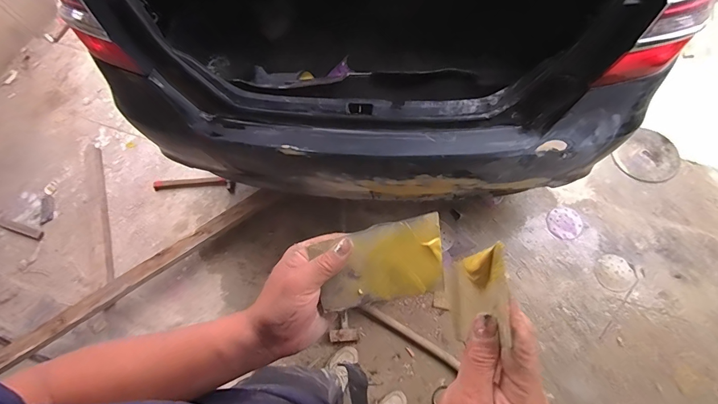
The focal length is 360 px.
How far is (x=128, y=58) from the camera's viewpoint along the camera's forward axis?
1081 millimetres

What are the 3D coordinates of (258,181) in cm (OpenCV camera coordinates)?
(-36.3, -7.5, 129.4)

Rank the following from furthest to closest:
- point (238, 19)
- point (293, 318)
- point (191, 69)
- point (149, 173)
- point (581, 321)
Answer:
1. point (149, 173)
2. point (581, 321)
3. point (238, 19)
4. point (191, 69)
5. point (293, 318)

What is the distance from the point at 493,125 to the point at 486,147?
0.060 metres

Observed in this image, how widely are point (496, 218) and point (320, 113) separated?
37.47 inches

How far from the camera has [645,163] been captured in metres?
1.589

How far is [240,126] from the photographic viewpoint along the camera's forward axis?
1026 mm

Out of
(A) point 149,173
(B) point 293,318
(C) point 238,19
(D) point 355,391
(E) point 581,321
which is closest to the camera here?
(B) point 293,318

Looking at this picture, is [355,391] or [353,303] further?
[355,391]

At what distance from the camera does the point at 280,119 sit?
1.015m

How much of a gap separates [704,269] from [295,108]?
1.667 m

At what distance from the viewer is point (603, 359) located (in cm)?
131.6

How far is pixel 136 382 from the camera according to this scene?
34.7 centimetres

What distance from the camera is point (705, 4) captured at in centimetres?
73.4

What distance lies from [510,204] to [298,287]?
1423 mm

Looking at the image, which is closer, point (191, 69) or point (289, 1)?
point (191, 69)

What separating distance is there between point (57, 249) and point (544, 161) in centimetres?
209.4

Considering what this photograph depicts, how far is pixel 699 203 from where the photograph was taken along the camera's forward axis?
1.520 m

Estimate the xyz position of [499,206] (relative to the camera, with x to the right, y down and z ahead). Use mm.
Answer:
(614, 21, 1566)

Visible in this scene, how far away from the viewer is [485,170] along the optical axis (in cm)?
103.8

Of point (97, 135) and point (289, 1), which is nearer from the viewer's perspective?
point (289, 1)

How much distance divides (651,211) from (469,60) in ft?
3.282

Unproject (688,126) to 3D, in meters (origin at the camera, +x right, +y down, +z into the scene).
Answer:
(1.630, -0.373, 1.772)
